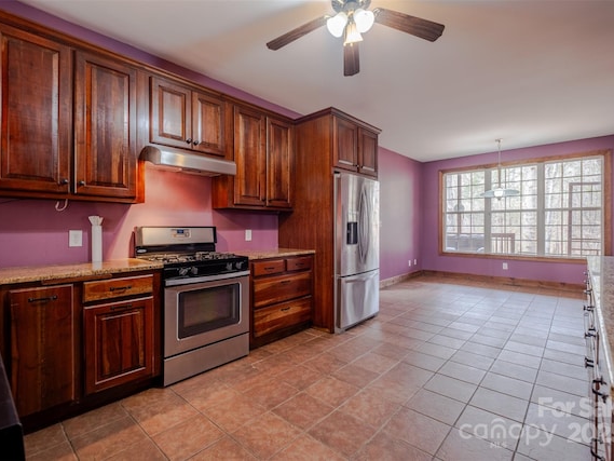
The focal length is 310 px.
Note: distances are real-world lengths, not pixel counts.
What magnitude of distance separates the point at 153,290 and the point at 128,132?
47.6 inches

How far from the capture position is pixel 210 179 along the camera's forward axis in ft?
10.3

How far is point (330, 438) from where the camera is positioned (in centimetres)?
170

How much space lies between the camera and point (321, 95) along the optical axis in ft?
11.6

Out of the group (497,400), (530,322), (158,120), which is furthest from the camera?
(530,322)

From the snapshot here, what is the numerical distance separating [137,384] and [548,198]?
6.79 m

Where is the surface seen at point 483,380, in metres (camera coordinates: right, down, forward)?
(1.33, 1.12, 2.33)

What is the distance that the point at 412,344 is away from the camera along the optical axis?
9.89 ft

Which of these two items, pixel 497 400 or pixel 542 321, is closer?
pixel 497 400

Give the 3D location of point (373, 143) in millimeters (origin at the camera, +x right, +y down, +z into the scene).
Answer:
(868, -1136, 4007)

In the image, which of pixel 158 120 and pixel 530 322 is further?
pixel 530 322

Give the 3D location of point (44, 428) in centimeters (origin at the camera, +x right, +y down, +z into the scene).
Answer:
(-153, 115, 178)

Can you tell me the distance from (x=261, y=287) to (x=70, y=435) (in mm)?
1622

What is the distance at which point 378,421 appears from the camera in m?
1.85

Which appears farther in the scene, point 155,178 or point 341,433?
point 155,178

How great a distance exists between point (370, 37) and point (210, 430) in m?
2.93

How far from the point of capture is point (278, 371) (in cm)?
247

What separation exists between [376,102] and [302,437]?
11.3 ft

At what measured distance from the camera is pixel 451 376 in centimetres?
240

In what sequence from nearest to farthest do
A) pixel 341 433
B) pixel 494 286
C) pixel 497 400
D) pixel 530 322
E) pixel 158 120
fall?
pixel 341 433, pixel 497 400, pixel 158 120, pixel 530 322, pixel 494 286

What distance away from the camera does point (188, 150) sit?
2655mm

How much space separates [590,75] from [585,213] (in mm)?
3249

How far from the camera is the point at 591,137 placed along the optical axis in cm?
510
